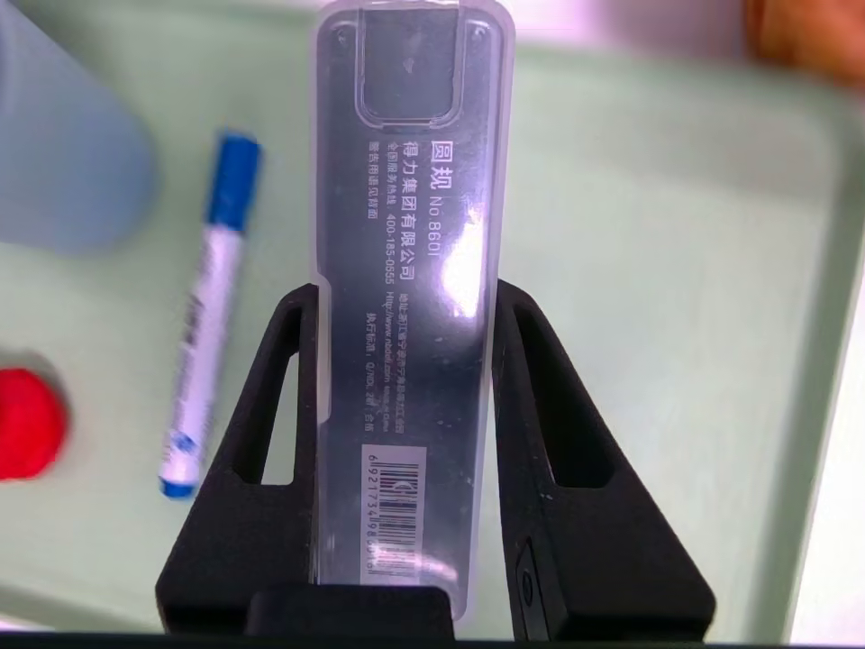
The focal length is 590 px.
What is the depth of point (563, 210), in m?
0.23
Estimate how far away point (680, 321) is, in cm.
22.4
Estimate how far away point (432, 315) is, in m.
0.13
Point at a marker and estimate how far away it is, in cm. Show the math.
Pixel: (213, 296)
Endpoints: (174, 497), (242, 135)
Size in pixels = √((242 − 174)² + (497 − 135)²) = 368 px
True size ≈ 14.3 cm
Distance from the camera = focal length × true size ÷ size in pixels = 590 × 14.3 ÷ 368 = 22.9 cm
